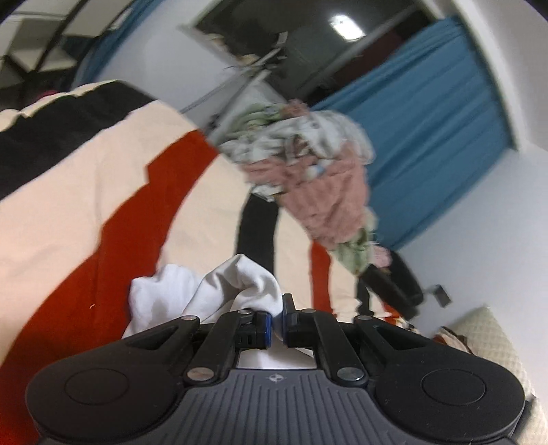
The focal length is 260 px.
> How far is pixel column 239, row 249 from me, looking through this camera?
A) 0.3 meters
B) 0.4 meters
B) 0.4 meters
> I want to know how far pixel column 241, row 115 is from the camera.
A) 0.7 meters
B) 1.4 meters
B) 1.4 meters
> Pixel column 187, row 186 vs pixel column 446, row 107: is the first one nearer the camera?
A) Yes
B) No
A) Yes
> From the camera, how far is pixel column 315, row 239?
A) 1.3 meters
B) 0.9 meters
A) 1.3 meters
